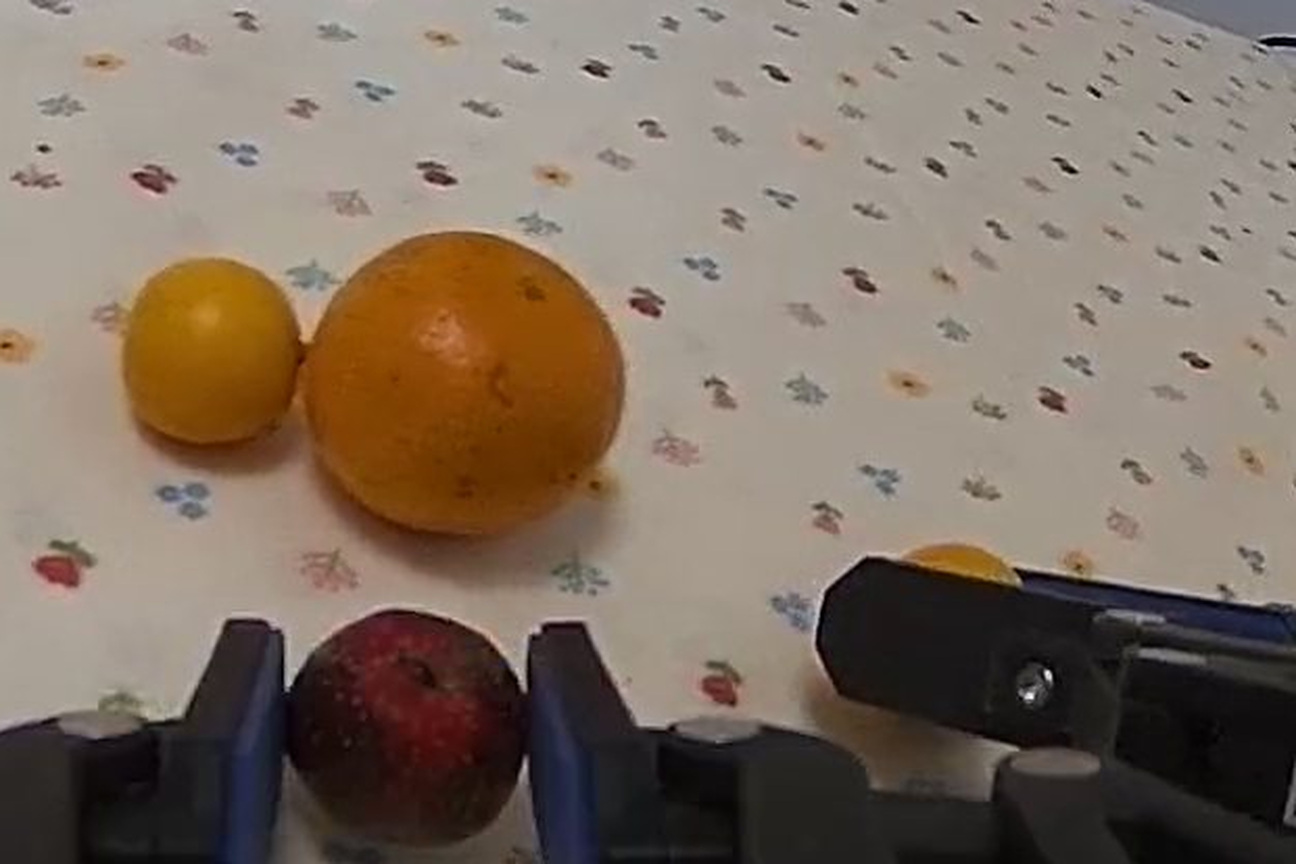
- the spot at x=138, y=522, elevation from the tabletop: 0.0cm
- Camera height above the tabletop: 14.6cm
